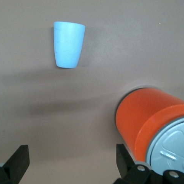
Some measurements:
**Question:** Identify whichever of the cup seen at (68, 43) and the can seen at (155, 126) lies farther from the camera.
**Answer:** the cup

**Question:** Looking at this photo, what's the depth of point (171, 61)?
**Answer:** 44.4 cm

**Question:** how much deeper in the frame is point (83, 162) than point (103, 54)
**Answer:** 7.2 cm

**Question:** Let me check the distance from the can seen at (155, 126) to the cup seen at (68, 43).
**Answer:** 26.0 cm

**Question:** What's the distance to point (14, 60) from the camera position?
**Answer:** 40.5 cm

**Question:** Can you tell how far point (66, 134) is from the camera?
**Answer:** 46.8 cm

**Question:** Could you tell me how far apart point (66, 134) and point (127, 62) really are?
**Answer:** 29.0 cm

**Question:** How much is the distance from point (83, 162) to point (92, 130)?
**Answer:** 12.2 cm

